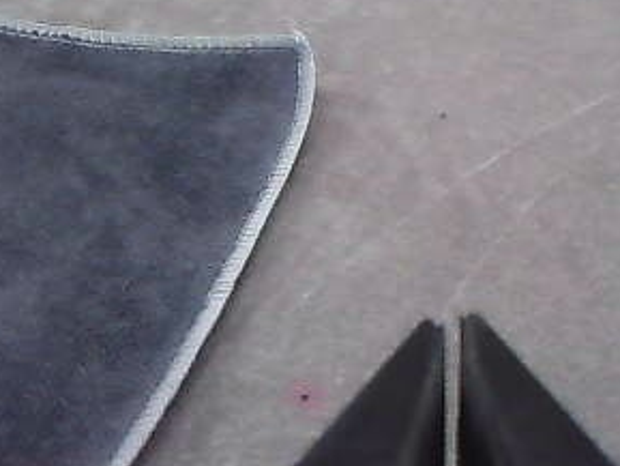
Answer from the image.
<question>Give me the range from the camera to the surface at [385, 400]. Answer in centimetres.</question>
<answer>10.3cm.</answer>
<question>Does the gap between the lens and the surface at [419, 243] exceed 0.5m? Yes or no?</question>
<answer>No.</answer>
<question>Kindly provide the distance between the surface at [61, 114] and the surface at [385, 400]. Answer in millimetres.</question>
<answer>280mm.</answer>
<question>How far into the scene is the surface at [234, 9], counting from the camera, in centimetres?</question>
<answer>42.7cm.</answer>
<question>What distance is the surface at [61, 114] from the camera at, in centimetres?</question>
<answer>36.0cm.</answer>
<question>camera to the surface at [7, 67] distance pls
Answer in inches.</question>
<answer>15.1in.</answer>
